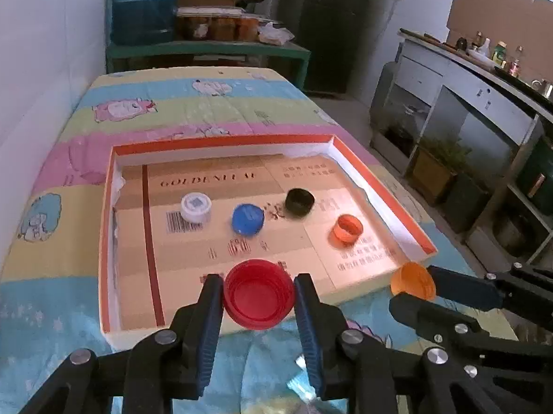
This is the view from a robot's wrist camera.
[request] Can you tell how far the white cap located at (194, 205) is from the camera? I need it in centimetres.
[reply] Roughly 26.2 cm
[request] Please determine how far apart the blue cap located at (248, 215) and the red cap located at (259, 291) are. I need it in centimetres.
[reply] Roughly 14.7 cm
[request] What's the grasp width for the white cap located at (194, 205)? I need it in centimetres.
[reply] Roughly 2.8 cm
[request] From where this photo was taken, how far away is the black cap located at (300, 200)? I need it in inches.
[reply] Roughly 11.6 in
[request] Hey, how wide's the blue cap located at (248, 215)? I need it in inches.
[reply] Roughly 1.1 in
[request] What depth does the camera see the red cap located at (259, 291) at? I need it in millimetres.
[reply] Roughly 120 mm
